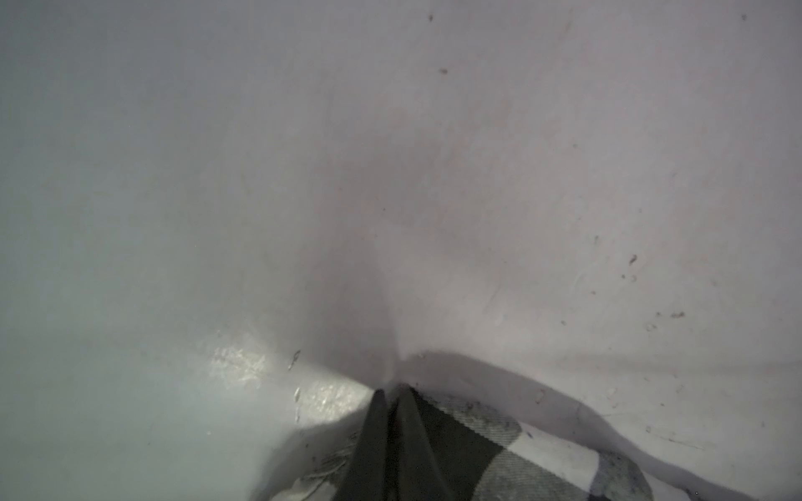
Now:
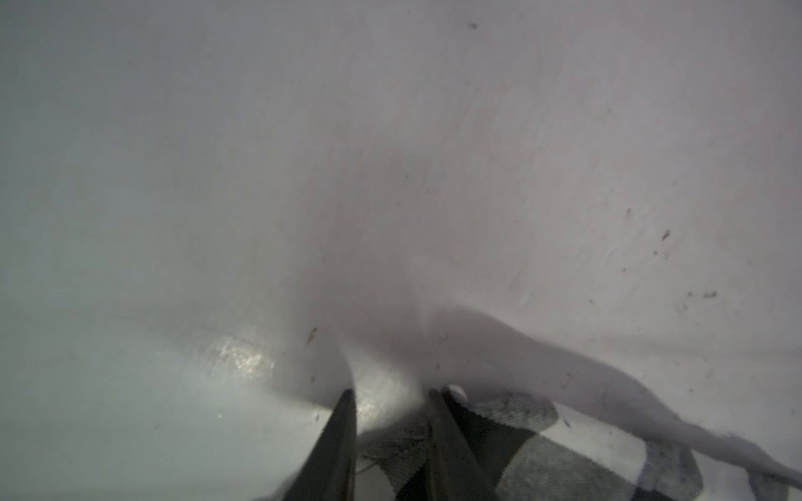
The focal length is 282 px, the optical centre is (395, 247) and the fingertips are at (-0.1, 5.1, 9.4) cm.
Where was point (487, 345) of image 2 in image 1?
[462, 364]
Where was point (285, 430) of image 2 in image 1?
[269, 447]
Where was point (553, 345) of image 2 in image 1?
[526, 364]
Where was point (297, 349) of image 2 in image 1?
[281, 371]
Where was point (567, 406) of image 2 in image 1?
[532, 426]
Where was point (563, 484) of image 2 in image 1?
[529, 498]
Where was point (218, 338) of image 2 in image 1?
[207, 361]
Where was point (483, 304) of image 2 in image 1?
[459, 327]
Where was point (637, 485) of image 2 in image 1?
[589, 492]
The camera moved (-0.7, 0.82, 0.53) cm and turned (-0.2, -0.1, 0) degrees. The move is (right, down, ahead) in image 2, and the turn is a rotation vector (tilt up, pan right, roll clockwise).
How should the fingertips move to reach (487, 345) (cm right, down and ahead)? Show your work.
Same point in image 1: (462, 364)
Lens distortion: small
Without the rotation = (462, 364) rotated by (0.2, 0.1, 0) degrees = (462, 363)
Disparity in x = 462 - 487 = -25 px
Pixels from centre = 462 - 395 = 67 px
Depth = (focal length * move right - pixels from centre * move ahead) / disparity = (282 * (-0.7) - 67 * 0.53) / (-25) = (-197.4 - 35.51) / (-25) = -232.91 / (-25) = 9.3 cm
Right of the camera ~ 3.0 cm
Down from the camera ~ 3.0 cm
From the fingertips = (right, down, depth) - fingertips = (3.0, 3.0, 9.3) - (-0.1, 5.1, 9.4) = (3.1, -2.1, -0.1) cm
If I closed now, would that point be between the fingertips? no
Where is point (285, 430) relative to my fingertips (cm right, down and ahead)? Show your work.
Same point in image 1: (269, 447)
Lens distortion: small
Without the rotation = (269, 447) rotated by (0.2, 0.1, 0) degrees = (270, 445)
Disparity in x = 270 - 285 = -15 px
Pixels from centre = 270 - 395 = -125 px
Depth = (focal length * move right - pixels from centre * move ahead) / disparity = (282 * (-0.7) - (-125) * 0.53) / (-15) = (-197.4 - (-66.25)) / (-15) = -131.15 / (-15) = 8.7 cm
Right of the camera ~ -3.4 cm
Down from the camera ~ 5.3 cm
From the fingertips = (right, down, depth) - fingertips = (-3.4, 5.3, 8.7) - (-0.1, 5.1, 9.4) = (-3.3, 0.2, -0.7) cm
If I closed now, would that point be between the fingertips? maybe
